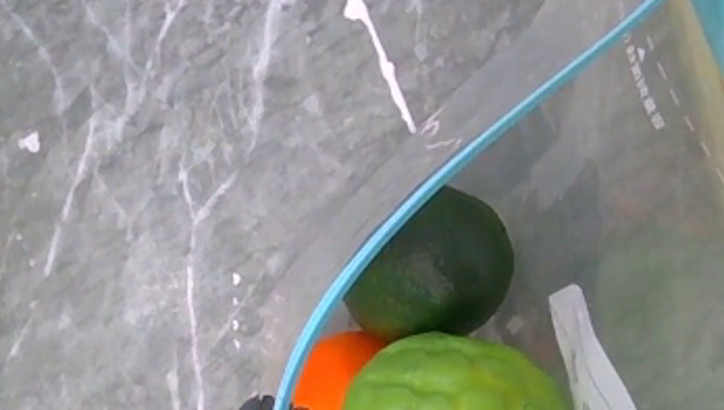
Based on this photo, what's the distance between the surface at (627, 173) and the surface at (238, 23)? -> Around 193 millimeters.
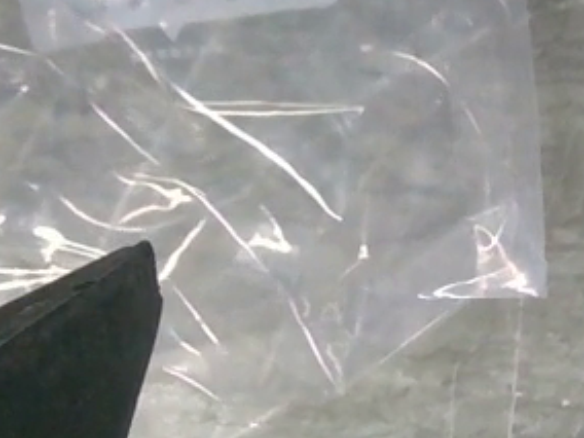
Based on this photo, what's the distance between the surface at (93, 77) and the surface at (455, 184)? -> Around 140 millimeters.
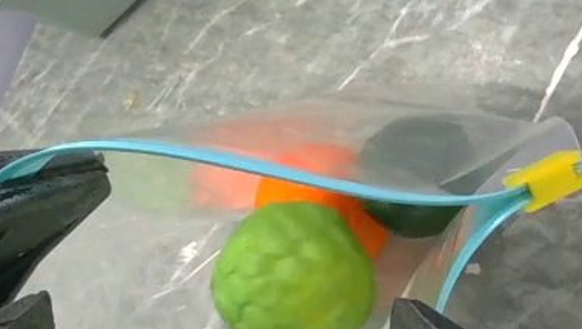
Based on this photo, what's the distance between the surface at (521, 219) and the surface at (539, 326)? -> Around 57 millimeters.
